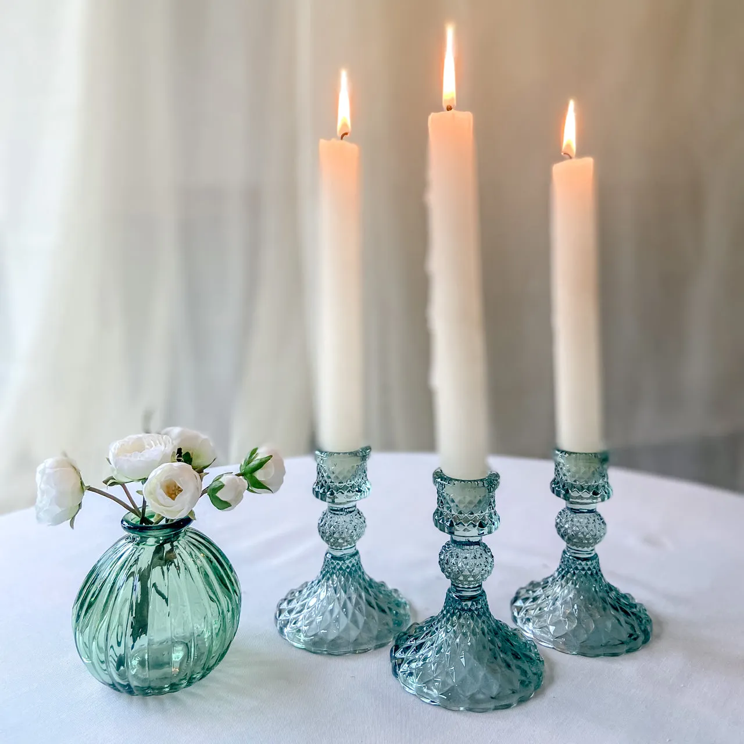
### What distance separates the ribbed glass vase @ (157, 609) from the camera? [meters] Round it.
0.52 meters from the camera.

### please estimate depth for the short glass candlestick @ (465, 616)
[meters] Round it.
Looks like 0.54 meters.

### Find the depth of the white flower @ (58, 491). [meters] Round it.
0.51 meters or so.

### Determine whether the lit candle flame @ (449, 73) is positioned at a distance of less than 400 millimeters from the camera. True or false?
false

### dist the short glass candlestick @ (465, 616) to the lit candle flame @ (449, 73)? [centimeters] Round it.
Straight line: 26 centimeters.

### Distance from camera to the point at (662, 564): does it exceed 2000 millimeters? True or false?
false

